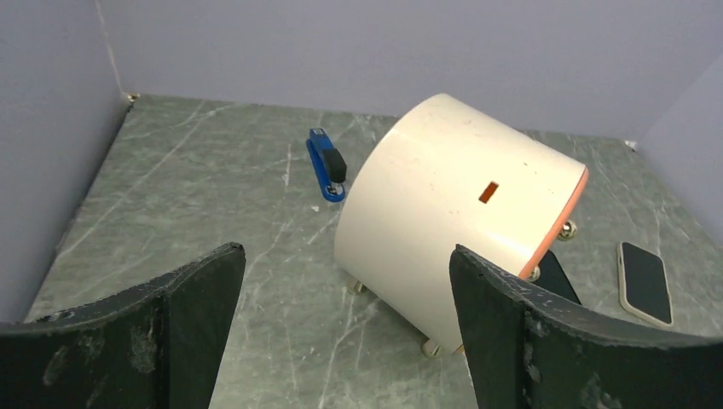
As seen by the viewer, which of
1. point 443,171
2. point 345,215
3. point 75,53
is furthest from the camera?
point 75,53

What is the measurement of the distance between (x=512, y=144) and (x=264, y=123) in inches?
19.26

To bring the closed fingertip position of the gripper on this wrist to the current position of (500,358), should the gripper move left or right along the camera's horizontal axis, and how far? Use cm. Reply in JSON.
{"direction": "right", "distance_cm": 4.2}

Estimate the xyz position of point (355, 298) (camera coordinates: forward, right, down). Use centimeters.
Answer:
(48.9, -0.6, 12.2)

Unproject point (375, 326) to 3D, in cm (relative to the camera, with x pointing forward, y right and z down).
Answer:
(46.9, 1.9, 15.3)

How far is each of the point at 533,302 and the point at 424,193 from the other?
0.240 metres

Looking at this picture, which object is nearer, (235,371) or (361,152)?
(235,371)

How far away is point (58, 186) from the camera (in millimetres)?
481

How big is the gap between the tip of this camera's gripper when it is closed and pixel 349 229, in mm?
219

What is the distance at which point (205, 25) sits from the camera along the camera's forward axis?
2.039 feet

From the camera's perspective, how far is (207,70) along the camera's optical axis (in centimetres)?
67.9

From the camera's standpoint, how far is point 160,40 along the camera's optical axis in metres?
0.632

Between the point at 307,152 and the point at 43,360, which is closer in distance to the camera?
the point at 43,360

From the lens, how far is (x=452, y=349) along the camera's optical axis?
371 mm

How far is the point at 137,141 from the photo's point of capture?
0.605 metres

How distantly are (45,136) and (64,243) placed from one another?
135mm

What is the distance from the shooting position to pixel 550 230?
0.290 meters

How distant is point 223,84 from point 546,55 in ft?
2.107

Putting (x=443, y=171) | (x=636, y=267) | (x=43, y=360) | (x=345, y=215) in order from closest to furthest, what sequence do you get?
(x=43, y=360)
(x=443, y=171)
(x=345, y=215)
(x=636, y=267)

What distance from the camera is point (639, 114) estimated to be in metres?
0.873

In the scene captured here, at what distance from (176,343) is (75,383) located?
1.32 inches

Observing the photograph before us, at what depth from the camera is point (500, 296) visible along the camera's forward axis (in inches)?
3.68

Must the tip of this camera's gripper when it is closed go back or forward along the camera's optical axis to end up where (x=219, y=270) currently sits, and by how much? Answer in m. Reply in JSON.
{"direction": "back", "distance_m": 0.026}

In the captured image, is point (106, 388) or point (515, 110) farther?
point (515, 110)

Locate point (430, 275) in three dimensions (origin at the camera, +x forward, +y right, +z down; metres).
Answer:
(0.332, 0.064, 0.062)

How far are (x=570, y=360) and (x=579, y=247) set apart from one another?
666mm

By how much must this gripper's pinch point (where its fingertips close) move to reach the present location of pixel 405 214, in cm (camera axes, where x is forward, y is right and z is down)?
(18.0, 4.6, -1.1)
